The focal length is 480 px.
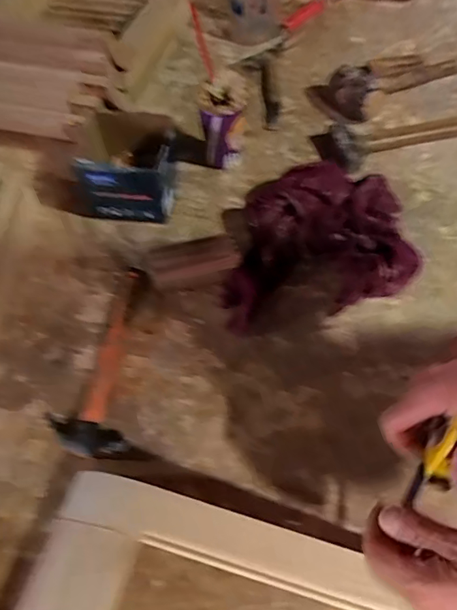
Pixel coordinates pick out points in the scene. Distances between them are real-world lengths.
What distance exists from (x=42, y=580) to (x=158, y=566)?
0.11m

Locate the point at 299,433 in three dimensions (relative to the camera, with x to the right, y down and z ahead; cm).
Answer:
(8.9, 16.0, 59.4)

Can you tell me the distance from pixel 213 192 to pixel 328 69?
50.0cm

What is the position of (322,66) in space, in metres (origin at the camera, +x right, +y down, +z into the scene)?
(0.216, -0.545, 1.097)

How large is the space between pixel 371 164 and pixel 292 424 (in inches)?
20.43

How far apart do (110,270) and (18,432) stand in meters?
0.27

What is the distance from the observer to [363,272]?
2.246 ft

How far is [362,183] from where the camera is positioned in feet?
2.58

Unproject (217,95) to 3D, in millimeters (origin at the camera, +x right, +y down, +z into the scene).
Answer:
(-18, -348, 797)

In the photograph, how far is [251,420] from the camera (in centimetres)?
60.2

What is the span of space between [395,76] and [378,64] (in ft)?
0.19

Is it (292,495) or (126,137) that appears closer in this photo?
(292,495)

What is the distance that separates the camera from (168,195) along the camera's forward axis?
0.80 m

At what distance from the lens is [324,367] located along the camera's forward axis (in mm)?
650

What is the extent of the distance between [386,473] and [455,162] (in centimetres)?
58.9

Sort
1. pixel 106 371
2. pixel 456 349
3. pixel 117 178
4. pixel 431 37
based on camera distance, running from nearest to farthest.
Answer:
pixel 456 349, pixel 106 371, pixel 117 178, pixel 431 37

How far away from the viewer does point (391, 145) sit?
898 mm

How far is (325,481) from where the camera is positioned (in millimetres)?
562

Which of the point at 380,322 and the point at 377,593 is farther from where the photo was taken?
the point at 380,322

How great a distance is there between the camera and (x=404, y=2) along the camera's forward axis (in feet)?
4.01

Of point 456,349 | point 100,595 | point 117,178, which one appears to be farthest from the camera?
point 117,178

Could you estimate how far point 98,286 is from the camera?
71.7 centimetres

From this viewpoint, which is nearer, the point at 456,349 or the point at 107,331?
the point at 456,349
